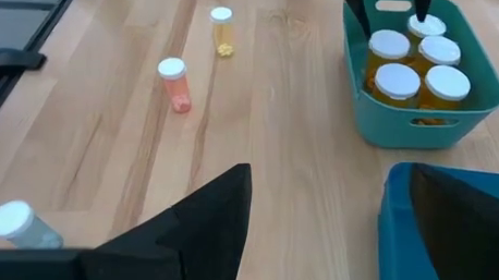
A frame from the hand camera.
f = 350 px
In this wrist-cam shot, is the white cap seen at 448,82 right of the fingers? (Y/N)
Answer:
Y
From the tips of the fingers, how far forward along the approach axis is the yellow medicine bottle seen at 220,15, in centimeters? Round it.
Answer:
34cm
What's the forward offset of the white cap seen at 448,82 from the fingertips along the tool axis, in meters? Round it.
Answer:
0.25m
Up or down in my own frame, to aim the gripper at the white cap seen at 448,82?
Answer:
down
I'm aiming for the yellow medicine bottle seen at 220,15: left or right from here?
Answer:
left
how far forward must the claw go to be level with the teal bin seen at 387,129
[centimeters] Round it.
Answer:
23cm
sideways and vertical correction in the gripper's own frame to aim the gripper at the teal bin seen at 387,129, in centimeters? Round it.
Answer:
right: 8cm and down: 8cm
